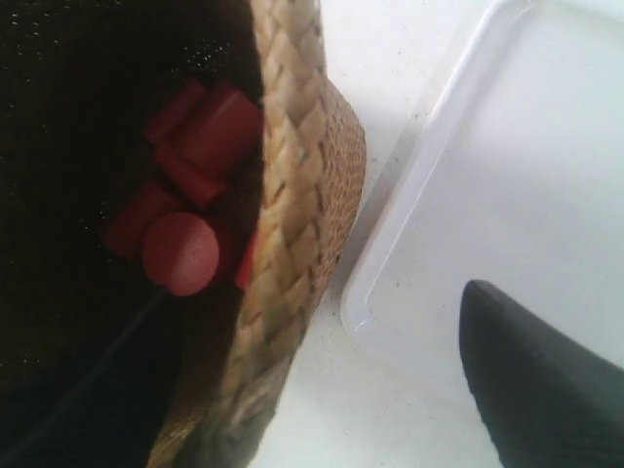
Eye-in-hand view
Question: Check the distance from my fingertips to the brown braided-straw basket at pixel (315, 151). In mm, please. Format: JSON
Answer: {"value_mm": 51}

